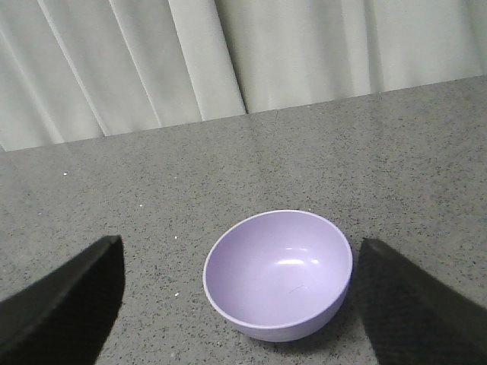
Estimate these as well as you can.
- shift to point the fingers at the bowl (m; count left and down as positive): (-0.038, +0.158)
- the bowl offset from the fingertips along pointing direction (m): 0.216
